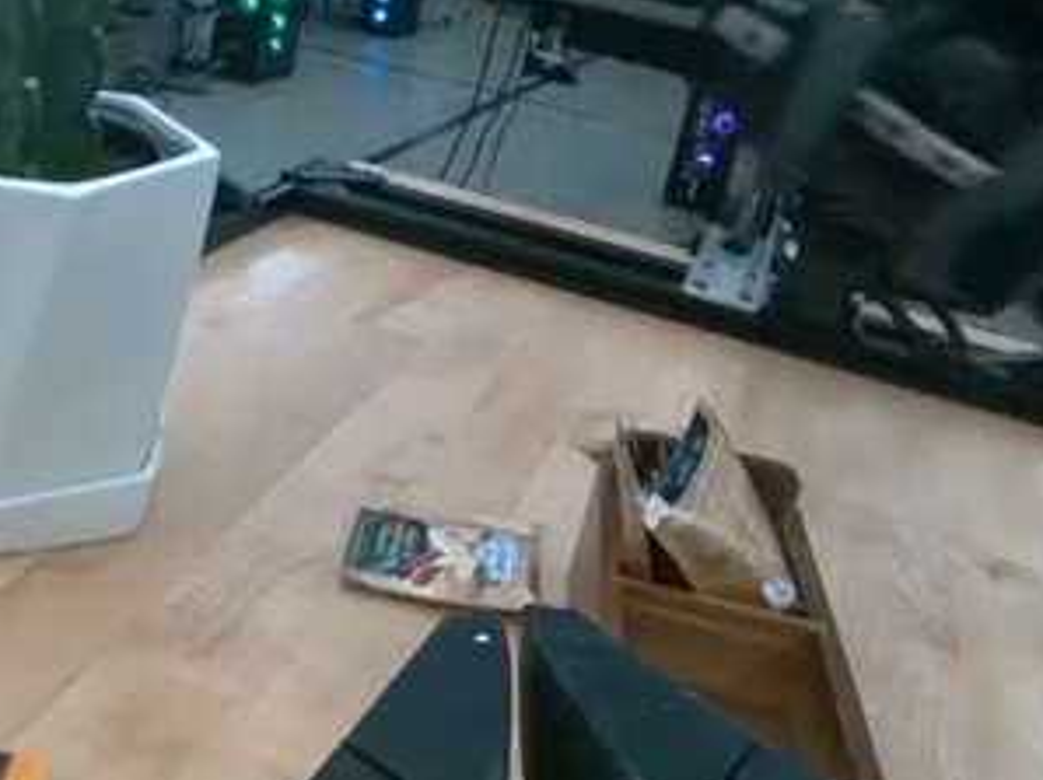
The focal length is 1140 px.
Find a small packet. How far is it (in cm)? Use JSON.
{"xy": [432, 561], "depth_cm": 44.4}
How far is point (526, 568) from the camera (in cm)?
45.2
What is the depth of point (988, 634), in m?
0.470
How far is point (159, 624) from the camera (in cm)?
38.3
